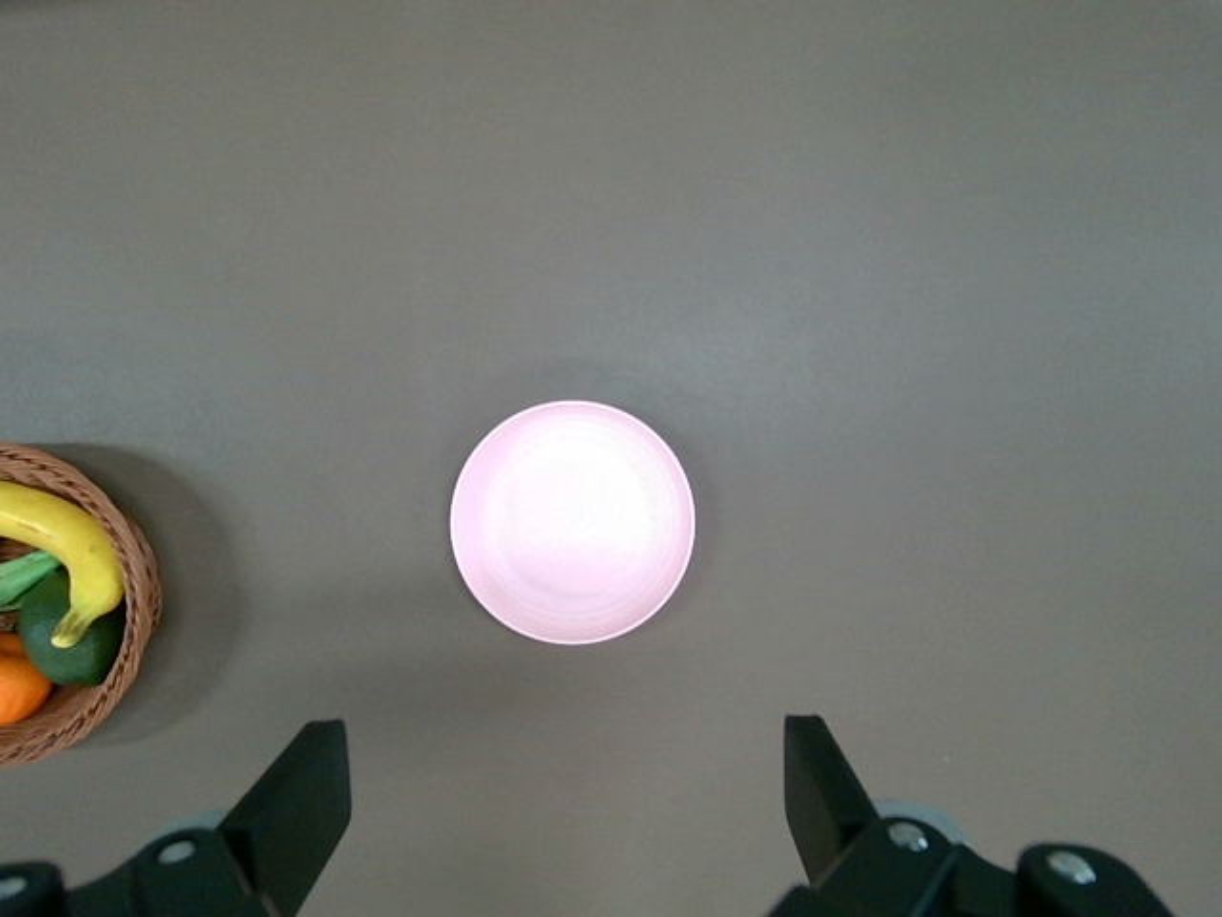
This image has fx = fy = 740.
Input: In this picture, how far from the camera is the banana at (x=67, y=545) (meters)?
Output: 0.544 m
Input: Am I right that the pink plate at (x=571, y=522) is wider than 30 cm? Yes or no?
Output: no
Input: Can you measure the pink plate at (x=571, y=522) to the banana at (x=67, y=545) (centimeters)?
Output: 37.8 cm
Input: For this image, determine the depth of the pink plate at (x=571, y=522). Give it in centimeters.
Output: 61.5 cm
